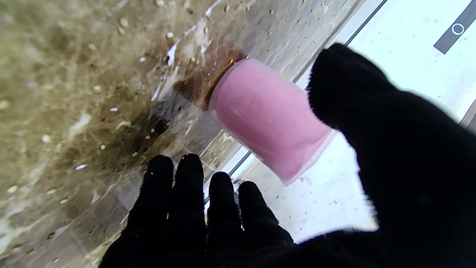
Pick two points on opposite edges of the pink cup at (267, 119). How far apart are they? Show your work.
Actual size ≈ 5.6 cm
Opposite edges: (243, 146), (298, 86)
Size in the image = √((298 - 243)² + (146 - 86)²) = 81 px
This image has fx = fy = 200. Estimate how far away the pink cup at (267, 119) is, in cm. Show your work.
Depth = focal length · actual size / size in the image = 200 · 5.6 / 81 = 13.8 cm
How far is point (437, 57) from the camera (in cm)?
48.6
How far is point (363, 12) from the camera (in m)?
0.52
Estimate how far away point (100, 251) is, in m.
0.19
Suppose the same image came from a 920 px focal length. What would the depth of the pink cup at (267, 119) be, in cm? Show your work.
Depth = focal length · actual size / size in the image = 920 · 5.6 / 81 = 63.6 cm
